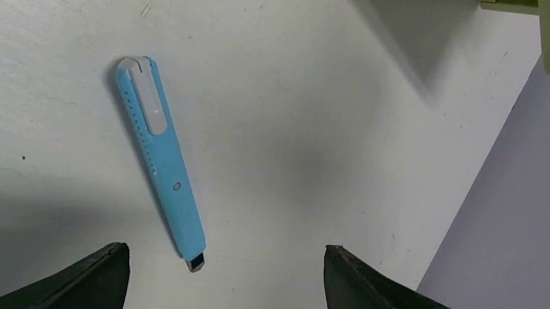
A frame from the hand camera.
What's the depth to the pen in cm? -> 19.9
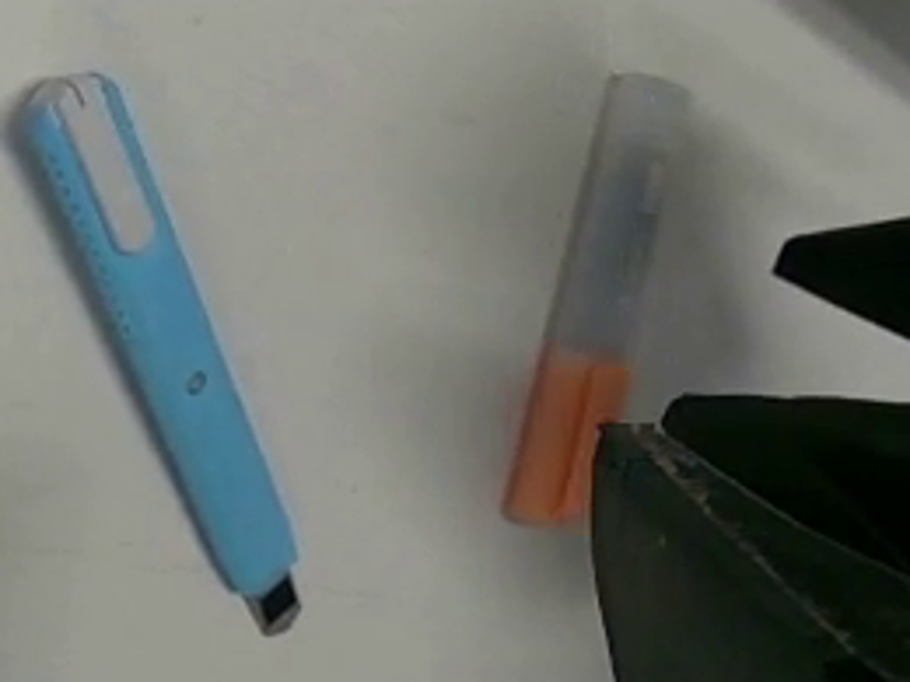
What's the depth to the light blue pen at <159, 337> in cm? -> 26.9
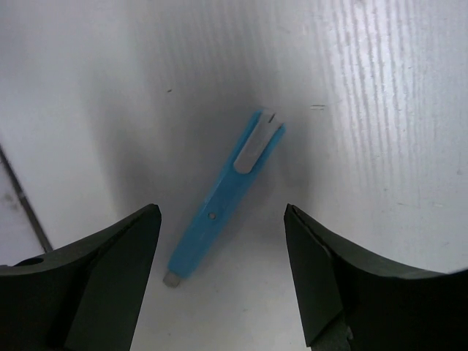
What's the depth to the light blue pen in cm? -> 15.9
